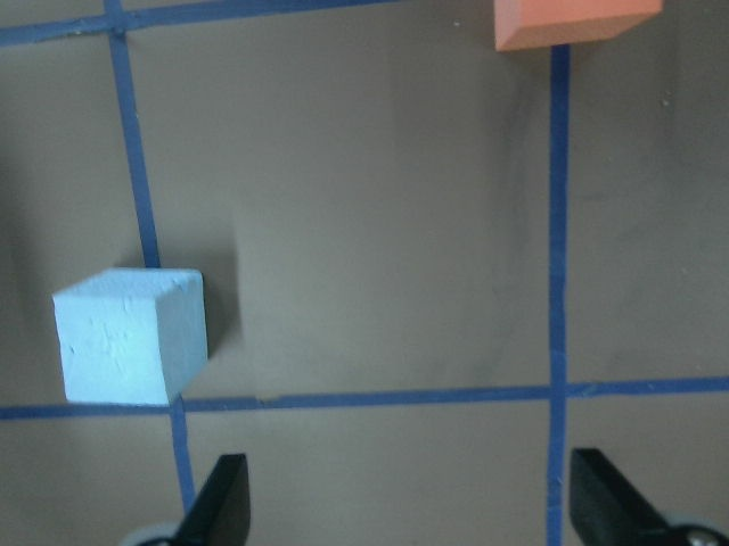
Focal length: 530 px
Query: distance from camera to the surface at (119,319) in centimeters? Tell me briefly.
Result: The surface at (119,319) has a depth from the camera of 27.1 centimetres.
Query: distance from camera to the surface at (113,400) in centimeters? Tell me briefly.
Result: The surface at (113,400) has a depth from the camera of 28.4 centimetres.
Query: distance from camera to the surface at (193,300) in centimeters? Tell me briefly.
Result: The surface at (193,300) has a depth from the camera of 31.3 centimetres.
Query: distance from camera to the surface at (125,298) in centimeters? Tell me briefly.
Result: The surface at (125,298) has a depth from the camera of 27.1 centimetres.
Query: distance from camera to the surface at (127,520) in centimeters? Tell me briefly.
Result: The surface at (127,520) has a depth from the camera of 37.3 centimetres.
Query: distance from camera to the surface at (171,498) in centimeters? Tell me briefly.
Result: The surface at (171,498) has a depth from the camera of 36.6 centimetres.
